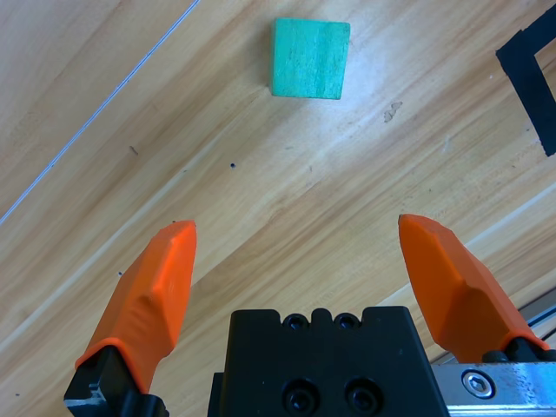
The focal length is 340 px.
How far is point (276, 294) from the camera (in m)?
0.314
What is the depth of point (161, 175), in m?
0.254
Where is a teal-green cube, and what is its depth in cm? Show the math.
Position in the image: (309, 54)
Edges: (273, 56), (345, 62)
Apparent size = √((345 - 273)² + (62 - 56)²) = 72 px
Actual size ≈ 4.0 cm
Distance = focal length · actual size / apparent size = 340 · 4.0 / 72 = 18.9 cm
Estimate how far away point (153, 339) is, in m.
0.096
